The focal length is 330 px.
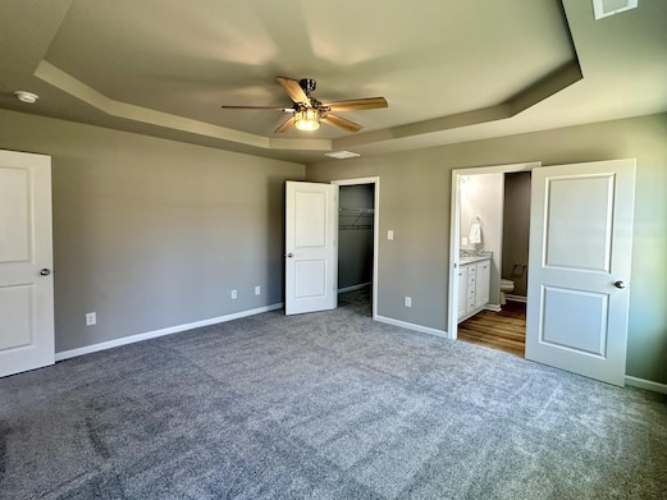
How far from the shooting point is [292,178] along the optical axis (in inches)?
214

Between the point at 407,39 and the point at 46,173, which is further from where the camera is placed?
the point at 46,173

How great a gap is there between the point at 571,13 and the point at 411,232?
308 cm

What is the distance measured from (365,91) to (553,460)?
2.89m

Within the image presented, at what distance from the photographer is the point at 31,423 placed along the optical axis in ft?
7.75

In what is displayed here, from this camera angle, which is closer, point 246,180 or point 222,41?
point 222,41

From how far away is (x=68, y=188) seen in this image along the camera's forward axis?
11.0ft

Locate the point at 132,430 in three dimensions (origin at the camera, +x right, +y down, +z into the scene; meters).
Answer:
(-1.34, 1.19, 2.30)

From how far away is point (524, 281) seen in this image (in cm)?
602

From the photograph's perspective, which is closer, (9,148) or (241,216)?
(9,148)

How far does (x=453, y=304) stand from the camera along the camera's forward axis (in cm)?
401

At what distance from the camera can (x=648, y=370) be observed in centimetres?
287

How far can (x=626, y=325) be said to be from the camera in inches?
112

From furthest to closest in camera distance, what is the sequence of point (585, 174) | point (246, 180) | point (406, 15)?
1. point (246, 180)
2. point (585, 174)
3. point (406, 15)

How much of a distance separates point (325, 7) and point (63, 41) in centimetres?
165

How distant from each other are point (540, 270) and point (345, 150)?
2.69 meters

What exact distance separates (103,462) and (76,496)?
0.24 meters

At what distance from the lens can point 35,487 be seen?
1825 mm

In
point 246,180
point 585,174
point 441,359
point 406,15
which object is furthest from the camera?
point 246,180

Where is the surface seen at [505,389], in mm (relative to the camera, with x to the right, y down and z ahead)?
(1461, 1176, 2866)

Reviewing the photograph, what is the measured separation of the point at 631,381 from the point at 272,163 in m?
4.88

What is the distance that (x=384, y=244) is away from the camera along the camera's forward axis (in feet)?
15.3

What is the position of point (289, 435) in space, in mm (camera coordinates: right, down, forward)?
(-285, 1206, 2248)
